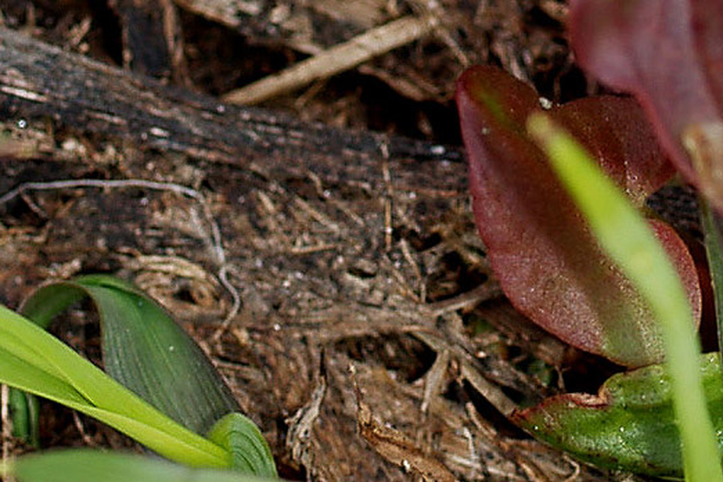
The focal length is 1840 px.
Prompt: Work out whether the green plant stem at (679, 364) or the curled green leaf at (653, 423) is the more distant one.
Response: The curled green leaf

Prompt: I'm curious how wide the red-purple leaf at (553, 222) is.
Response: Approximately 2.1 centimetres

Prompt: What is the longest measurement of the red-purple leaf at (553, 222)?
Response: Approximately 3.4 centimetres

